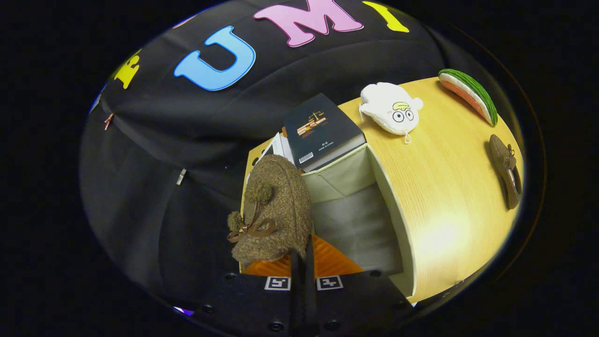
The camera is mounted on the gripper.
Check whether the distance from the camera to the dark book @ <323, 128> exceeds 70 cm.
No
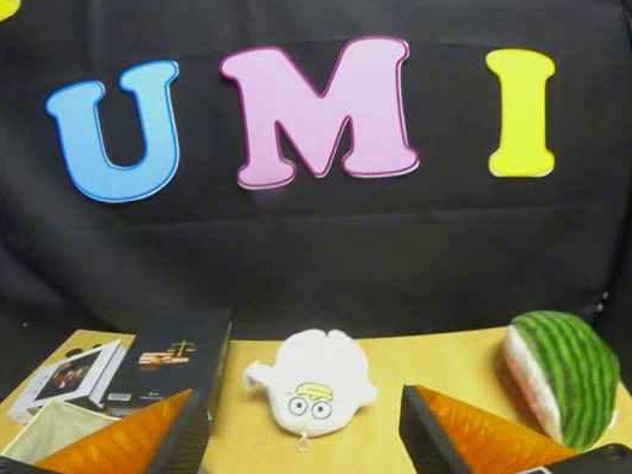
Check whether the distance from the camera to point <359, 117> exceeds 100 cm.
No
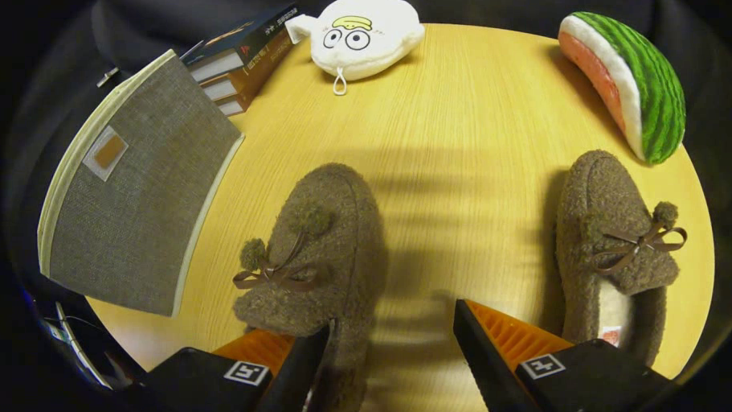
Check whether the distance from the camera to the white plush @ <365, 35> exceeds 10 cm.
Yes
